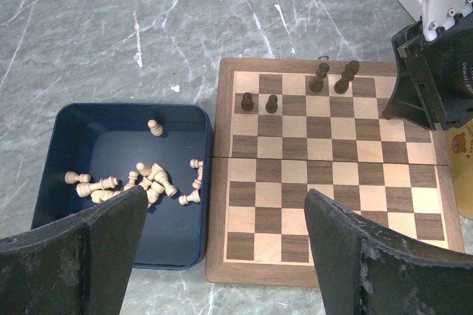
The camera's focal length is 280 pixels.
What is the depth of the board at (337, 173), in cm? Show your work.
Actual size ≈ 28.4 cm
Edges: (212, 170), (449, 177)
Size in pixels = sqrt((449 - 212)^2 + (177 - 170)^2) = 237 px
Depth = focal length * actual size / size in pixels = 280 * 28.4 / 237 = 33.6 cm
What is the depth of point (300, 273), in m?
0.311
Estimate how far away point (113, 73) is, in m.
0.416
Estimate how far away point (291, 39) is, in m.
0.424
